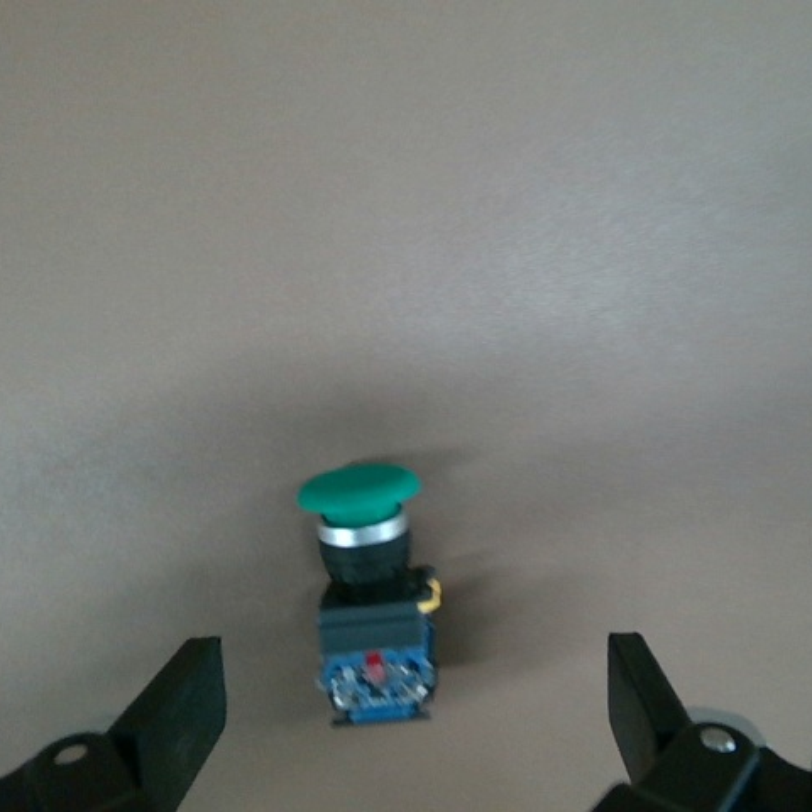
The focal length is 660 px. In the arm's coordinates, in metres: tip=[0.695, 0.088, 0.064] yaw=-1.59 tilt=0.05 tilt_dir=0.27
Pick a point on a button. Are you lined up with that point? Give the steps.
Button: pixel (367, 596)
Spot straight below the gripper: (425, 591)
Offset right in the image ≈ -0.018 m
Offset up in the image ≈ -0.001 m
Image right, in the arm's axes = (cos(yaw), sin(yaw)) = (cos(-1.59), sin(-1.59)) = (-0.019, -1.000)
Image up, in the arm's axes = (-sin(yaw), cos(yaw)) = (1.000, -0.019)
Move = offset right × image right + offset up × image up = -0.018 × (-0.019, -1.000) + (-0.001) × (1.000, -0.019) = (-0.001, 0.018) m
New position = tip + move = (0.695, 0.088) + (-0.001, 0.018) = (0.694, 0.106) m
Length of the move = √((-0.001)² + 0.018²) = 0.018 m
Lined up (within 0.02 m)? 0.018 < 0.02, so yes
